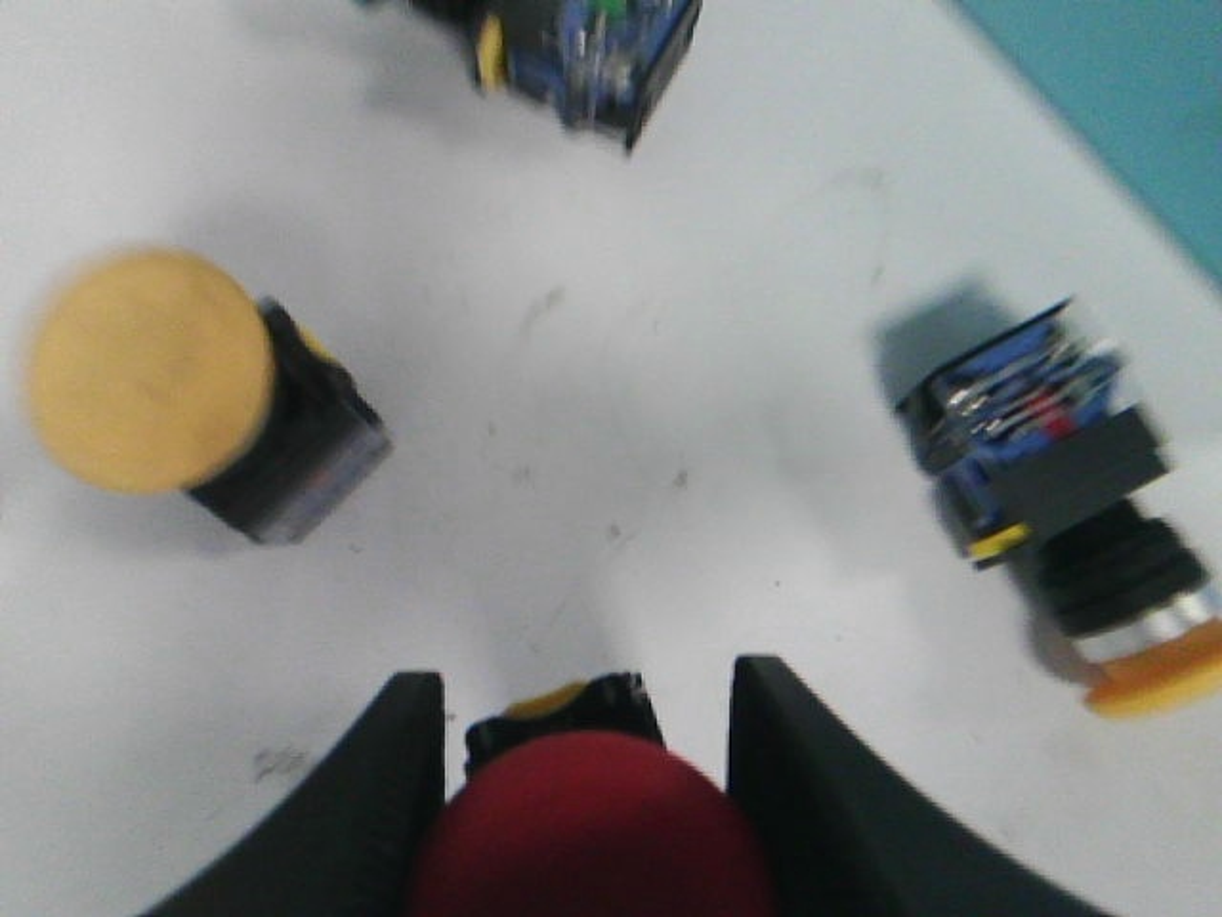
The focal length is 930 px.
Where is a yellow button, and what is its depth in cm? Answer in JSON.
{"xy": [149, 381], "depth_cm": 14.0}
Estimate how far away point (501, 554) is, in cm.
21.0
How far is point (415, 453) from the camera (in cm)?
21.4
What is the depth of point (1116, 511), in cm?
18.6
